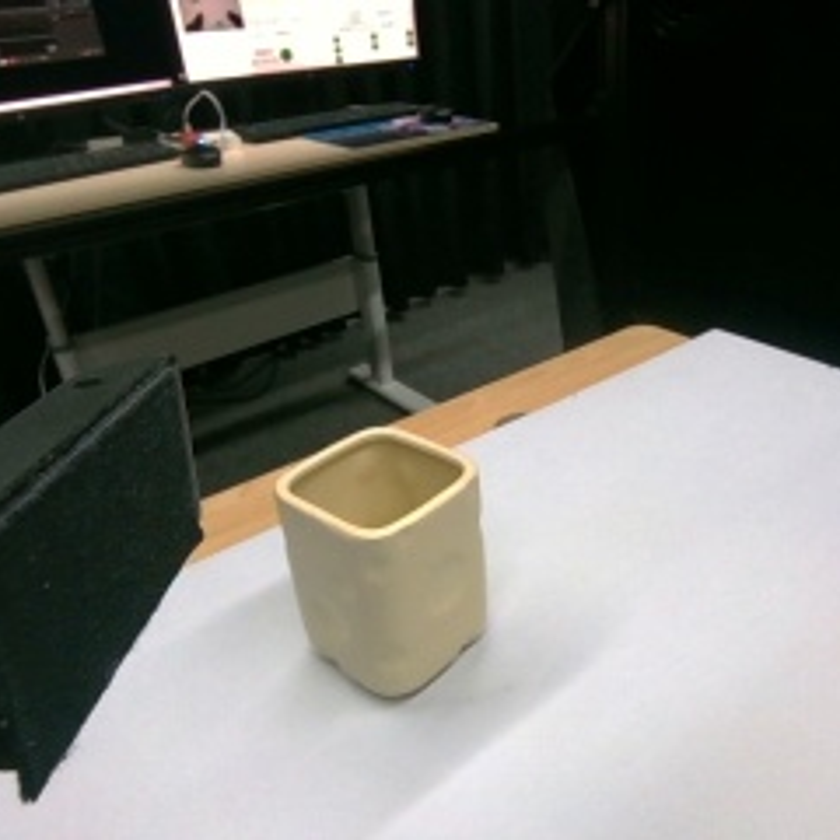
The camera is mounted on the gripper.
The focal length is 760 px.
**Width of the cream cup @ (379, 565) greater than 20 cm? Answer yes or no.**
no

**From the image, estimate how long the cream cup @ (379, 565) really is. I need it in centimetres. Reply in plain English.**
close to 13.8 cm

